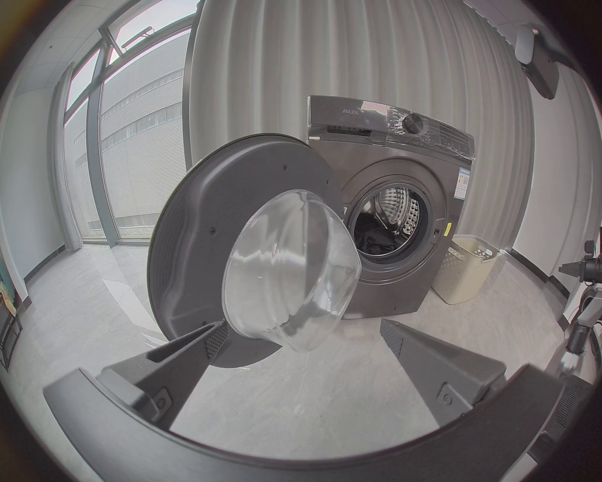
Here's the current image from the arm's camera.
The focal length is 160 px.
1. The point at (421, 117) vs the point at (367, 329), which is nearer the lens?
A) the point at (367, 329)
B) the point at (421, 117)
B
2. From where this photo was taken, how far away is the point at (224, 282)?
A) 18 centimetres
B) 34 centimetres
A
3. Check whether the distance from the camera to the point at (419, 254) is below 40 centimetres.
A) Yes
B) No
B
